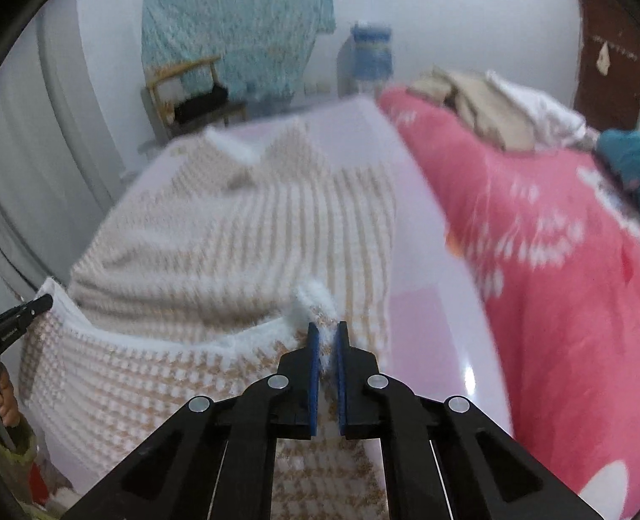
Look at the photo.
The spot at pixel <249, 298> lies at roughly 17.9 centimeters from the camera.
The estimated distance from the spot at pixel <147, 380> to the spot at pixel <213, 410> is 13.2 centimeters.
The spot at pixel <301, 382> appears at a camera distance of 8.8 centimeters.
The spot at pixel <428, 157> lies at roughly 31.7 centimeters from the camera.
From the viewpoint of this photo, the spot at pixel <213, 410> is 6.8 centimeters away.
